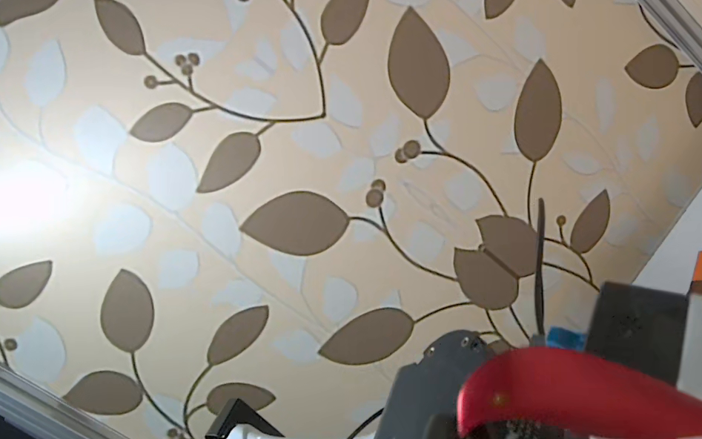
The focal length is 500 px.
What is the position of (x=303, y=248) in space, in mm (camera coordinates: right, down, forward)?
(-67, 38, 846)

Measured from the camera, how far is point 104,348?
35.14 inches

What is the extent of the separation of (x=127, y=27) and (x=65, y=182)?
231mm

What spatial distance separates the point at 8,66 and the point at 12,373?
427 millimetres

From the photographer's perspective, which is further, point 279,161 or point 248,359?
point 248,359

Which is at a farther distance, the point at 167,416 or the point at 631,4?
the point at 167,416

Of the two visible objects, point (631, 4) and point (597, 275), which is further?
point (597, 275)

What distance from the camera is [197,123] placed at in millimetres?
797

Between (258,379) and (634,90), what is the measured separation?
0.783 m

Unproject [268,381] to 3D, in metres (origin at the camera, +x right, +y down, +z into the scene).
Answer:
(-0.123, 0.244, 0.907)

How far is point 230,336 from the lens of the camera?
88.7cm

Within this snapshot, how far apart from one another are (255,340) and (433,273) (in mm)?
307

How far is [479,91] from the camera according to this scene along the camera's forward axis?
2.531 feet

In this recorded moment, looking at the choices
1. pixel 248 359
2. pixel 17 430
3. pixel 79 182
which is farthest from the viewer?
pixel 17 430

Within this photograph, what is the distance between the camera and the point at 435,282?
85.9 cm

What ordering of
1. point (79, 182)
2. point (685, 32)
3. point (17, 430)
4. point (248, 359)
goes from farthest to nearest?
point (17, 430) → point (248, 359) → point (79, 182) → point (685, 32)

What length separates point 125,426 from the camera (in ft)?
3.041

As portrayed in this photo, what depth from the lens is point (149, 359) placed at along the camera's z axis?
2.944ft

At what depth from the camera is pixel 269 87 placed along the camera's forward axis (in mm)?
780

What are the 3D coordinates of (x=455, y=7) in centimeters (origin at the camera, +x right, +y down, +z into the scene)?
(16.6, -31.2, 73.9)

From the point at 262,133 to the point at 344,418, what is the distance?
18.80 inches

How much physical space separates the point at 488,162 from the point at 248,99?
39.0 cm

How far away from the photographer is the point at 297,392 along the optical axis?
913 mm
